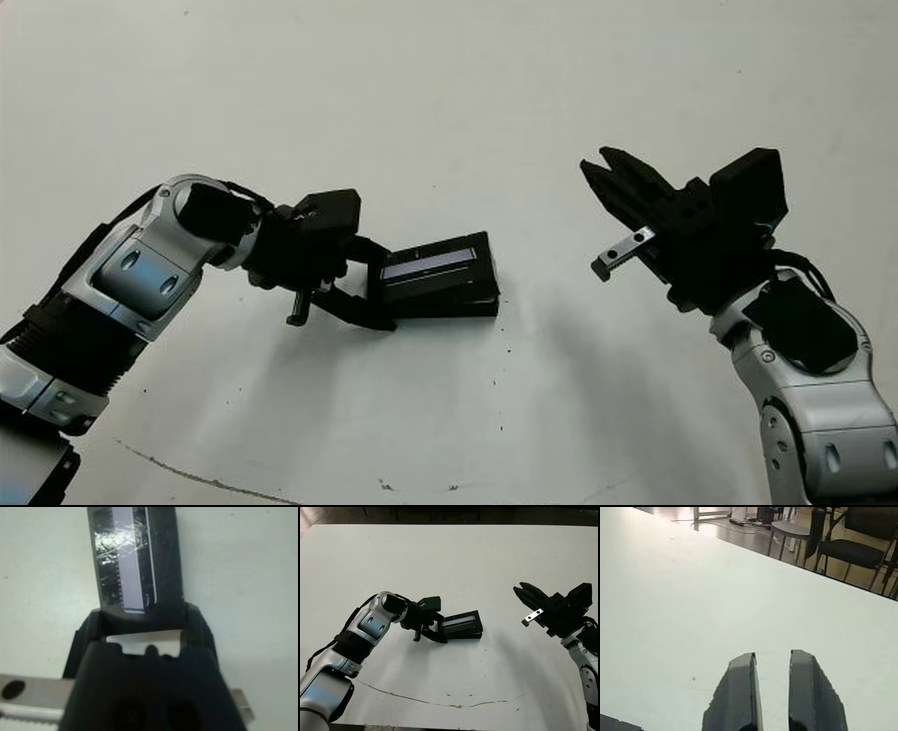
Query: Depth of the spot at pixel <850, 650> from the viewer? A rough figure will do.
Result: 15 inches.
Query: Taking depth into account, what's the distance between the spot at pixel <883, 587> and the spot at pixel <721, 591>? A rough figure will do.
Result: 88 inches.
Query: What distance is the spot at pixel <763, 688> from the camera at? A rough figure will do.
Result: 12 inches.
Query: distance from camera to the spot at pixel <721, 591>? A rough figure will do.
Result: 20 inches.
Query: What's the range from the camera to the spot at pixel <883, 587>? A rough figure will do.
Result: 95 inches.
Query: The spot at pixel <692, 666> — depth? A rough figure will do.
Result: 12 inches.
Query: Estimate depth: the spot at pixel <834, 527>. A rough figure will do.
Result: 108 inches.
